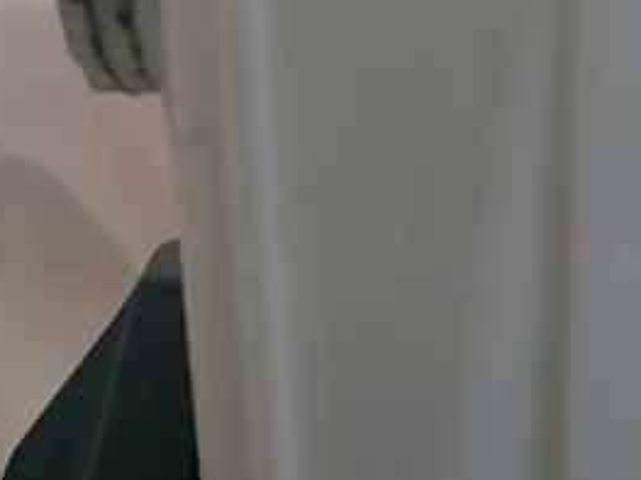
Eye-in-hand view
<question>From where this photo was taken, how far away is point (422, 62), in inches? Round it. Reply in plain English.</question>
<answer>Measured from the camera, point (422, 62) is 2 inches away.</answer>
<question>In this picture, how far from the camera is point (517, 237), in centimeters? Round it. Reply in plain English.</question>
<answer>Seen from the camera, point (517, 237) lies at a depth of 6 centimeters.</answer>
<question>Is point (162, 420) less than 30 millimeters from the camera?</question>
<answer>No</answer>
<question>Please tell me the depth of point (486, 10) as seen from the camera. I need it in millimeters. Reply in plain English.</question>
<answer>The estimated depth of point (486, 10) from the camera is 57 millimeters.</answer>
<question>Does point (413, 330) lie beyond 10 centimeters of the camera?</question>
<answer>No</answer>
